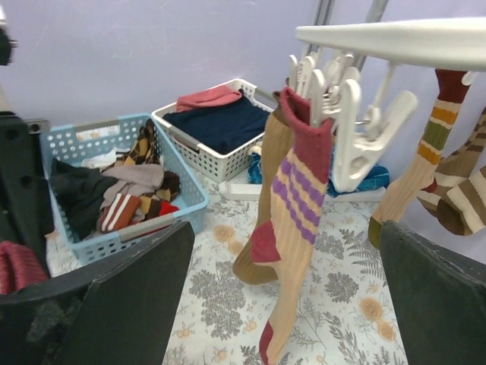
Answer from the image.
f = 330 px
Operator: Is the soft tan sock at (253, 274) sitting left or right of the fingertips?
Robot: left
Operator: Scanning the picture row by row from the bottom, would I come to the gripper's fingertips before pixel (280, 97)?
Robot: yes
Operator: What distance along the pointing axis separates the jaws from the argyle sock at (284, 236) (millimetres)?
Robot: 85
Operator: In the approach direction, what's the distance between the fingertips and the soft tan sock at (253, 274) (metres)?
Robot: 0.118
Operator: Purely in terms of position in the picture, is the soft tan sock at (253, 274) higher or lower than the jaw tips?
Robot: lower
